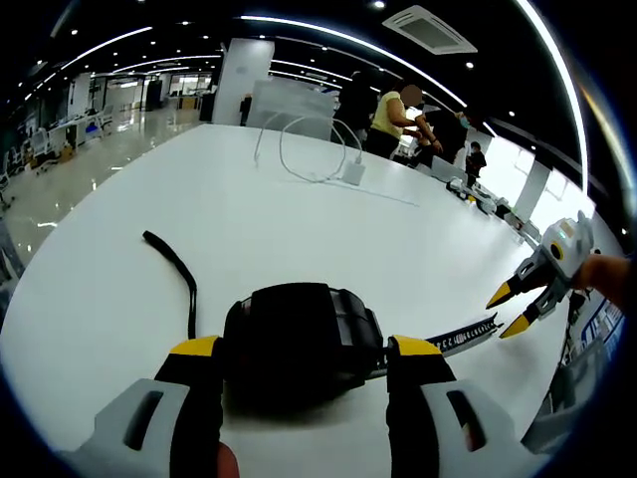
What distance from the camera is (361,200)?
17.25 inches

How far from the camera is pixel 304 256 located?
24.6 centimetres

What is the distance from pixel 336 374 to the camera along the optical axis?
80 millimetres

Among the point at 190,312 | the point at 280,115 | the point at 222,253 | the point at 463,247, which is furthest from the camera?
the point at 280,115

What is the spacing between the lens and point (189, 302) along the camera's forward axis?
0.154m

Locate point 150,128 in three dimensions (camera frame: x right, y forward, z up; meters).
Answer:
(-3.273, 2.836, 2.241)

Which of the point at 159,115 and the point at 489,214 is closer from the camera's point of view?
the point at 489,214

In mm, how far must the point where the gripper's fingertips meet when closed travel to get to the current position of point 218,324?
89

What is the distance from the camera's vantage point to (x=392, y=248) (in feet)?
1.032

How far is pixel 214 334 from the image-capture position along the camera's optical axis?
0.142 m

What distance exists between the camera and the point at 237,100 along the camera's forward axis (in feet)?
12.091

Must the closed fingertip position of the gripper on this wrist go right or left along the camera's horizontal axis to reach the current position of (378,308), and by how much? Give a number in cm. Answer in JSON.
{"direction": "right", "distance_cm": 6.7}

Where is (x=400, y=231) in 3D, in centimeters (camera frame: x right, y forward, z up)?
(16.6, 37.3, 1.6)

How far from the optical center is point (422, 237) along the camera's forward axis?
0.383 m

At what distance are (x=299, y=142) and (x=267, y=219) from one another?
1.987 ft

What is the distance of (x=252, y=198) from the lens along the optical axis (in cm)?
32.4

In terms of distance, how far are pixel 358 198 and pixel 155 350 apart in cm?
43.3

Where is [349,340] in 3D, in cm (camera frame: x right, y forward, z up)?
(1.5, 7.9, -4.2)

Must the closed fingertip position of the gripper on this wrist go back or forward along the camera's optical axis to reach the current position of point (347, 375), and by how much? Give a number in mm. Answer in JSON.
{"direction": "back", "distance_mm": 32}

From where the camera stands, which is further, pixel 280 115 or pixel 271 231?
pixel 280 115

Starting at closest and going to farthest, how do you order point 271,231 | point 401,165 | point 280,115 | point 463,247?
1. point 271,231
2. point 463,247
3. point 280,115
4. point 401,165

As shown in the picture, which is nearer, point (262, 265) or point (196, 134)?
point (262, 265)

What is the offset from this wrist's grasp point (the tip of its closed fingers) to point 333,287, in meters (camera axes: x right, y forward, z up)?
(0.019, 0.104, 0.008)

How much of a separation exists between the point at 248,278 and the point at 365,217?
0.250 m

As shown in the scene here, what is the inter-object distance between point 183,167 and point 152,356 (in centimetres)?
38.3

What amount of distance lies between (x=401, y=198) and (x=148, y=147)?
11.028 feet

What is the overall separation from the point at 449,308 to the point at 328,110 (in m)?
1.141
